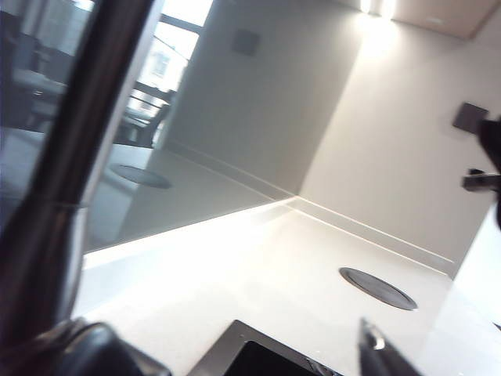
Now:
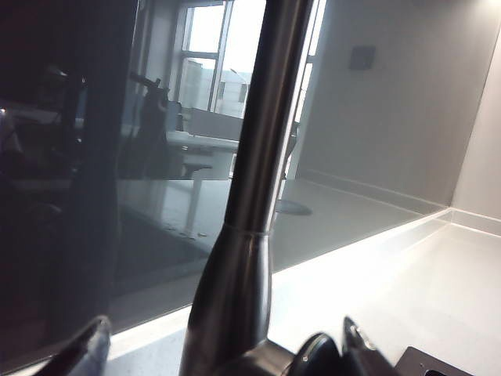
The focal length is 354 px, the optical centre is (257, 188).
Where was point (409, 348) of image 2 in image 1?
[235, 321]
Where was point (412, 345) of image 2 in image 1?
[239, 318]
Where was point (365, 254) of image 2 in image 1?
[214, 231]
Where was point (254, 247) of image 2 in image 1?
[65, 221]
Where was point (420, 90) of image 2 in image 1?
[287, 86]
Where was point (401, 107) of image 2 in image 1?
[268, 98]
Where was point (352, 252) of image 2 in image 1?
[201, 229]
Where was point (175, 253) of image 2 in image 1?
out of view
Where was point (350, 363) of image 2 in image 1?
on the gripper
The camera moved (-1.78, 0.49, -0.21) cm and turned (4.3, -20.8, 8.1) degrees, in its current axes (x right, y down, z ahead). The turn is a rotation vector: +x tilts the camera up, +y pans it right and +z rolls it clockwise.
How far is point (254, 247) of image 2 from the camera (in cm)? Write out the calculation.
Same point in image 1: (65, 221)
Lens distortion: small
With the camera's turn undone = (65, 221) rotated by (-4.3, 20.8, -8.1) degrees = (215, 259)
Disparity in x = 215 - 254 = -39 px
Pixels from centre = 215 - 257 = -42 px
Depth = (focal length * move right - pixels from centre * move ahead) / disparity = (354 * (-1.78) - (-42) * (-0.21)) / (-39) = (-630.12 - 8.82) / (-39) = -638.94 / (-39) = 16.4 cm
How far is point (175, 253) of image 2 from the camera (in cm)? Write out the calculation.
Same point in image 1: out of view, so can't triangulate
Depth by eye: about 27.0 cm
